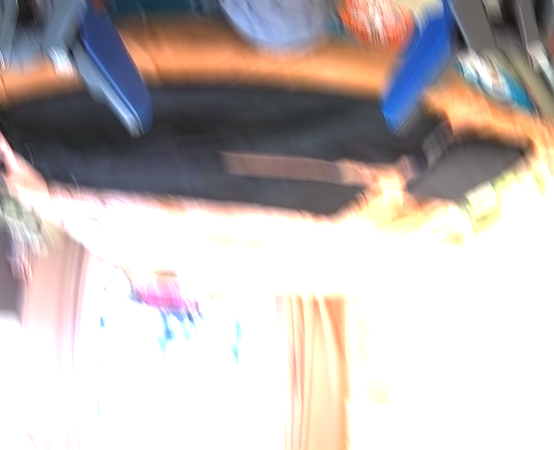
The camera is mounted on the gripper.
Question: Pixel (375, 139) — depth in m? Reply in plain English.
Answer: That's 0.463 m.

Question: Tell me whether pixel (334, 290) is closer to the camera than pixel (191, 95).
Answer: nope

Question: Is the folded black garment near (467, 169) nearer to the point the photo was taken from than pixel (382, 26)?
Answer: nope

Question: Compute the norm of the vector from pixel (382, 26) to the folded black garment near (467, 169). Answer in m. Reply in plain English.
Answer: approx 0.330 m

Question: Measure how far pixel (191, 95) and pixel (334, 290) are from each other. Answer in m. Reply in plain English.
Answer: Just about 1.815 m.

